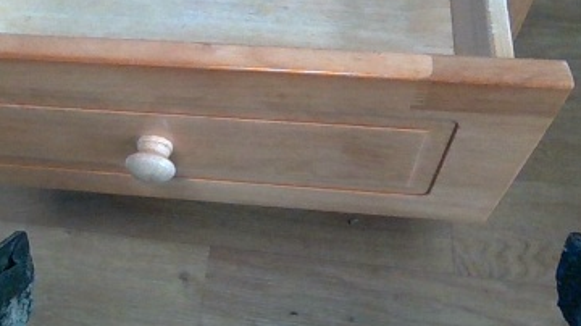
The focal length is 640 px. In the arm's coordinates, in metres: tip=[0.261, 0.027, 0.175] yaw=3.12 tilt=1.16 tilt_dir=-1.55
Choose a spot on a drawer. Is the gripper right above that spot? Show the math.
Drawer: at (163, 133)
Spot straight below the gripper: below the image
Gap right in the image ≈ -0.058 m
Gap up in the image ≈ 0.137 m
Image right, in the arm's axes = (cos(yaw), sin(yaw)) = (cos(3.12), sin(3.12)) = (-1.000, 0.022)
Image up, in the arm's axes = (-sin(yaw), cos(yaw)) = (-0.022, -1.000)
Move = gap right · image right + gap up · image up = -0.058 · (-1.000, 0.022) + 0.137 · (-0.022, -1.000) = (0.055, -0.138) m
Target = tip + move = (0.261, 0.027) + (0.055, -0.138) = (0.316, -0.111) m
Length of the move = √(0.055² + (-0.138)²) = 0.149 m
Lined up (within 0.02 m)? 0.149 ≥ 0.02, so no
